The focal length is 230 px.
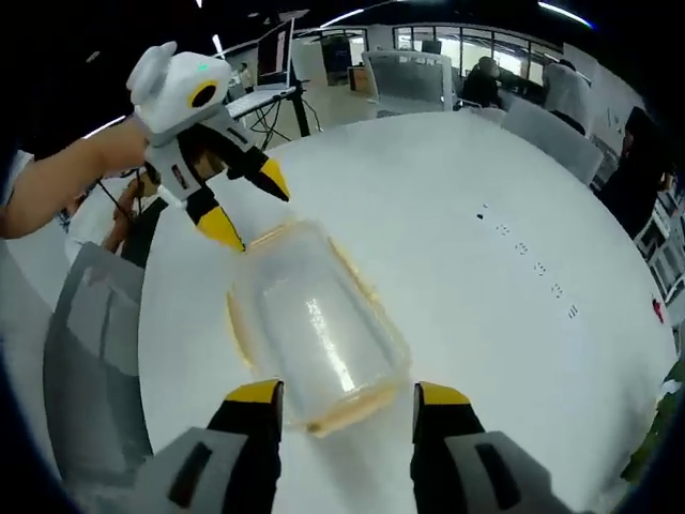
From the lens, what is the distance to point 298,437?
0.171 meters

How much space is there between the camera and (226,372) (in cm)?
21.4

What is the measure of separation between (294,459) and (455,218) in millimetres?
368

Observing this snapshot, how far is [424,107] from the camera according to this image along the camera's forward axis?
882mm

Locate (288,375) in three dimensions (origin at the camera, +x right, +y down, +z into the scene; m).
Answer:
(-0.057, 0.103, 0.209)

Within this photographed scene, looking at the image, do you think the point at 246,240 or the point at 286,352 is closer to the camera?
the point at 286,352

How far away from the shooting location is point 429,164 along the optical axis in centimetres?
40.0

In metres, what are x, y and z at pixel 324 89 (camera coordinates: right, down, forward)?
(-0.489, -4.524, 4.129)

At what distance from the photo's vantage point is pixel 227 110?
159 mm

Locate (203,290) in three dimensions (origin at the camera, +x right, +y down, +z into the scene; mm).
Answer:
(-206, 24, 283)

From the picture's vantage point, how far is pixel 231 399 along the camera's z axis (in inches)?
2.98

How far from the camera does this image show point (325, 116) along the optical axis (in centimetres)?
269.7

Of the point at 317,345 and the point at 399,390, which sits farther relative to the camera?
the point at 317,345

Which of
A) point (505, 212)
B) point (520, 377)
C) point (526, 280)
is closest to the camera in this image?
point (520, 377)

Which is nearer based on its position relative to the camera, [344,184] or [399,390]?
[399,390]

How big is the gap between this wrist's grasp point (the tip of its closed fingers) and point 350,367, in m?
0.088

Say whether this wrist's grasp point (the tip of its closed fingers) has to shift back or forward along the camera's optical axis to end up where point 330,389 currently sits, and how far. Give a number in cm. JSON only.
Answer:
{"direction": "forward", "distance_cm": 7.0}

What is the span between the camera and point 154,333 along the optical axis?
0.249 metres

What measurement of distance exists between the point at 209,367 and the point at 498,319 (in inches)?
13.48

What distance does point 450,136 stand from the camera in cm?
49.2

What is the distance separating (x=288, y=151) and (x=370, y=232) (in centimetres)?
37.8

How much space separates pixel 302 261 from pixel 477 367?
24.4 centimetres

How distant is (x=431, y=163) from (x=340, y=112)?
10.573ft

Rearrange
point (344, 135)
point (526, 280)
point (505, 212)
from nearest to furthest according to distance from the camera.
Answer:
point (526, 280) < point (505, 212) < point (344, 135)

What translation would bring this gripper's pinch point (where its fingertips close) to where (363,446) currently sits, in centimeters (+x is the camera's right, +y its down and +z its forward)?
(0.6, 10.2, 3.4)

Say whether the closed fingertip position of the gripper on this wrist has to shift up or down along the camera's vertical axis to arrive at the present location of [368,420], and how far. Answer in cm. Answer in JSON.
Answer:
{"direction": "down", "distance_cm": 8.0}

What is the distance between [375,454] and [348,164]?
0.473 metres
